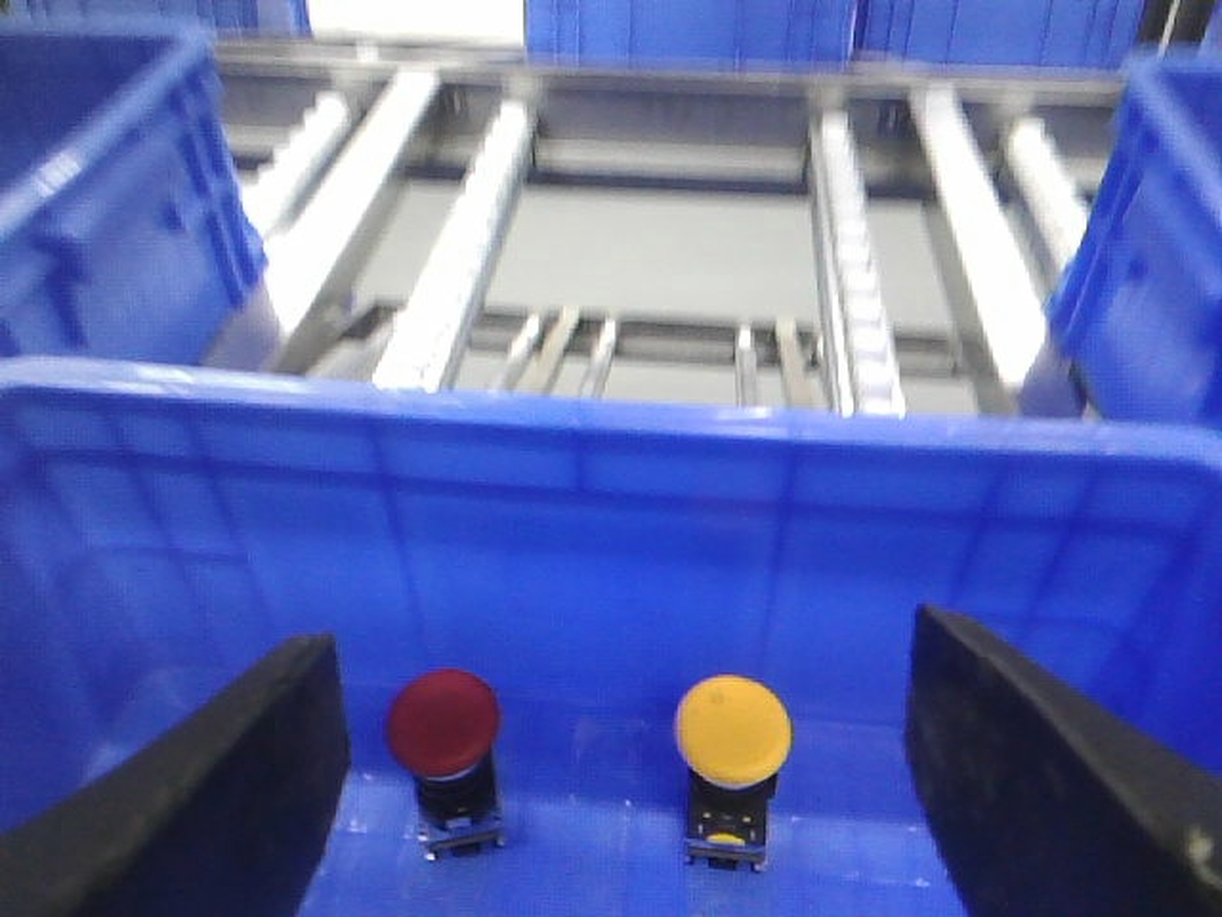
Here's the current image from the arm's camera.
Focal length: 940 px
> Suppose I flip the picture like a mirror. Where does the yellow button at <732, 725> land relative to the dark red domed cap at <443, 721>: left or right?
left
> For a vector drawn from the yellow button at <732, 725> to the dark red domed cap at <443, 721> in image coordinates, does its horizontal component point left or right?
left
